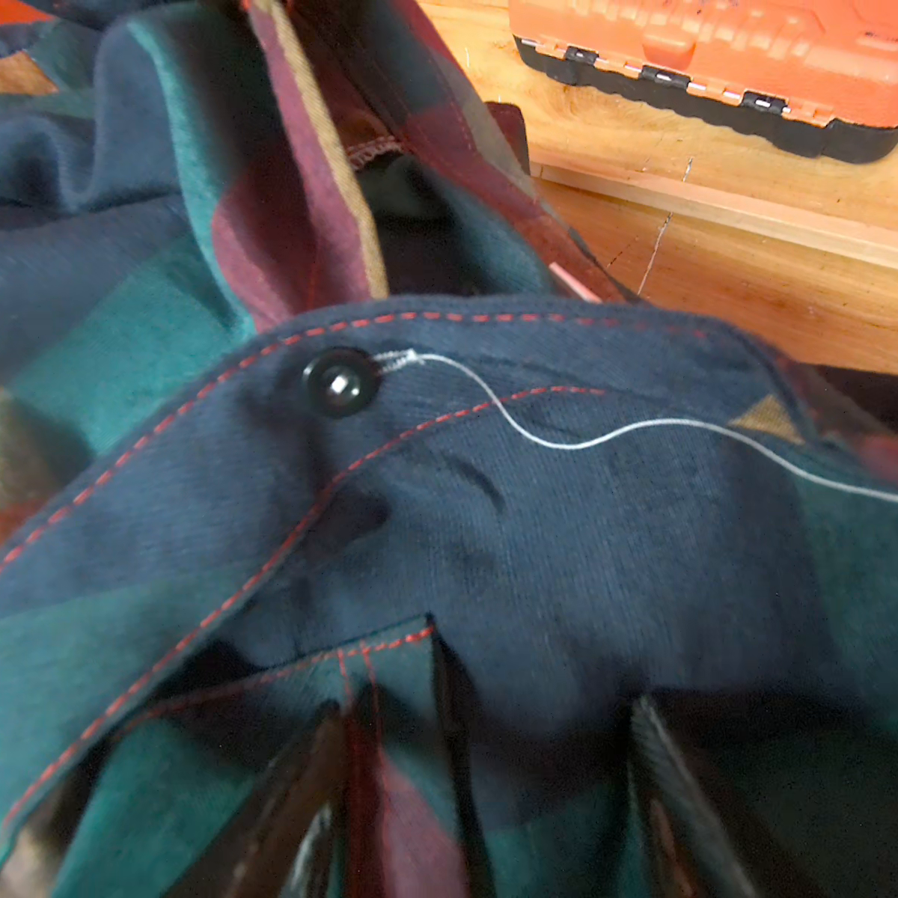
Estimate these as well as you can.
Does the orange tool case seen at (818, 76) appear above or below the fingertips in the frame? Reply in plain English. In the frame, the orange tool case seen at (818, 76) is above the fingertips.
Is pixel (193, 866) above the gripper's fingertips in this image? No.
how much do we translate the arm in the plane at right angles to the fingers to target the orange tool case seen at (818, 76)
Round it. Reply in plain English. In its own frame, the gripper should go toward the orange tool case by 7 in to the right and 5 in up.
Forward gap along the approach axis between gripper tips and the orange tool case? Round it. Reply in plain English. Counting only the direction the gripper points, the orange tool case is ahead of the jaw tips by 10 in.
